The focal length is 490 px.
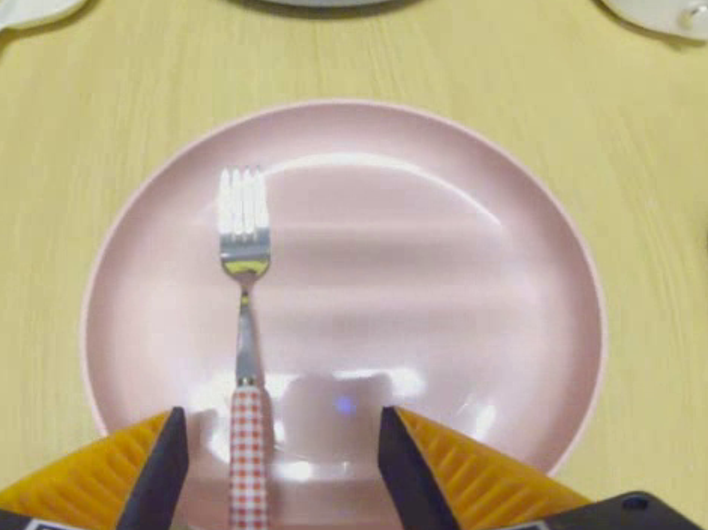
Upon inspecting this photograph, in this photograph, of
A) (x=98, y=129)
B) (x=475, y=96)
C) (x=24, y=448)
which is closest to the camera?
(x=24, y=448)

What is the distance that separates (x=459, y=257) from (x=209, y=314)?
110 mm

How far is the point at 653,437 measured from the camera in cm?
19.6

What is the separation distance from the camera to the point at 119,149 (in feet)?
0.74

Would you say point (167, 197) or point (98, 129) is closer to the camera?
point (167, 197)

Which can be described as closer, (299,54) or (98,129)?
(98,129)

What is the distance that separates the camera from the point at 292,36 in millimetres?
263

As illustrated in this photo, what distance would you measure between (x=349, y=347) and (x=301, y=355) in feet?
0.07

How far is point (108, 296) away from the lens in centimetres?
17.2

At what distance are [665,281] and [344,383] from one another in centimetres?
18.1

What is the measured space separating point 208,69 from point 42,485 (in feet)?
0.82

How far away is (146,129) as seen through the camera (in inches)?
9.04

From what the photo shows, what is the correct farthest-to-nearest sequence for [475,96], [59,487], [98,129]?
[475,96] → [98,129] → [59,487]

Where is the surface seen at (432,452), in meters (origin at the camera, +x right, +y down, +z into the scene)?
(0.023, 0.060, 0.124)

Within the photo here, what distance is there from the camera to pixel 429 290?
20.7 centimetres

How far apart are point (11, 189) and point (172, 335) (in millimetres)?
136

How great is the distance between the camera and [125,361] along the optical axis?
0.17 metres

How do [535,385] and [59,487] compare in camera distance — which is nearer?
[59,487]

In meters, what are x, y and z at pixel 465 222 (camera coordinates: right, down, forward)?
(0.051, -0.021, 0.217)

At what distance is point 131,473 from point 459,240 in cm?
16.8

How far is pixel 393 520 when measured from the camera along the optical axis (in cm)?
16.6

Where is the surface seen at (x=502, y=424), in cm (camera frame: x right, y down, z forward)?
(6.3, 7.7, 18.7)

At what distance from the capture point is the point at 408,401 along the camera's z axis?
0.19 metres
